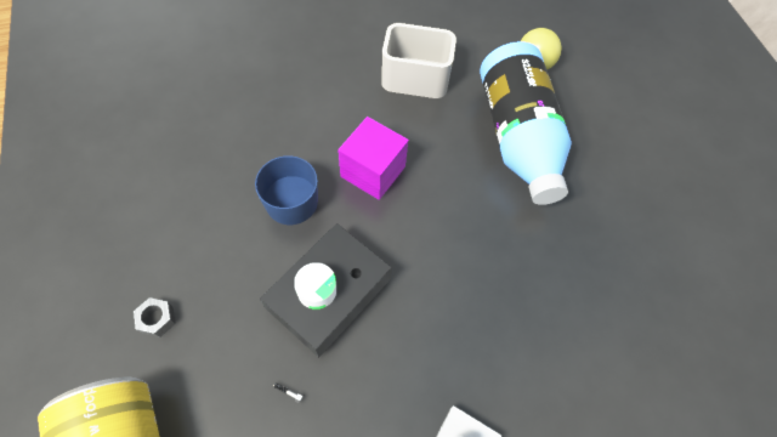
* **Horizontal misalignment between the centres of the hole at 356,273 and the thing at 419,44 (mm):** 234
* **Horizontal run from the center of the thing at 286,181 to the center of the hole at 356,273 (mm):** 99
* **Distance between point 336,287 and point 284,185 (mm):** 118
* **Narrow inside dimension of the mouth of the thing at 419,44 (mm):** 41
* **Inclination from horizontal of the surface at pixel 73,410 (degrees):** 0
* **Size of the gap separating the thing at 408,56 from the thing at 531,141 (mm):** 28
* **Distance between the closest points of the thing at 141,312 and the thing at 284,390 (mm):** 95
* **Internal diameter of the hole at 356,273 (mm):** 9
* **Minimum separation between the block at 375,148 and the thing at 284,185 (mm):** 25
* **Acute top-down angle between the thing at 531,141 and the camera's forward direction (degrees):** 11
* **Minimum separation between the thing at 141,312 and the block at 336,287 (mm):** 71
